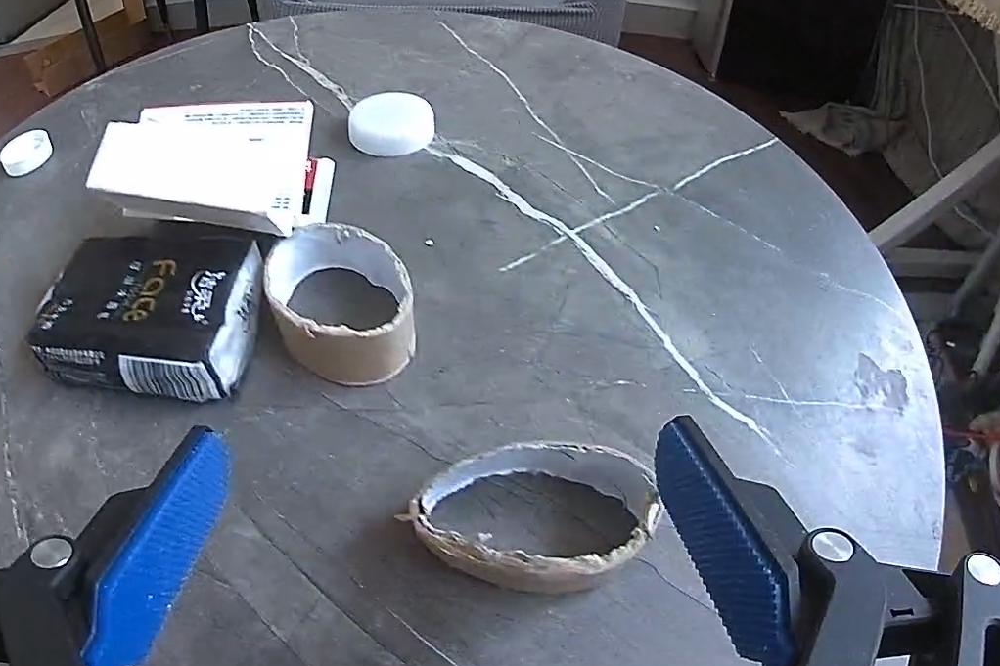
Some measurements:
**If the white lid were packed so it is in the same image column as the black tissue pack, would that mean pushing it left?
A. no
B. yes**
B.

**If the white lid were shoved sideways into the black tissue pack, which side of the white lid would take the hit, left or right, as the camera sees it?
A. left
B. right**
A.

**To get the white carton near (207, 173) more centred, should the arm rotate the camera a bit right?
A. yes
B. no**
B.

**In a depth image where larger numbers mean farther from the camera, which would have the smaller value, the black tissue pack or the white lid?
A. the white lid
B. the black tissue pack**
B.

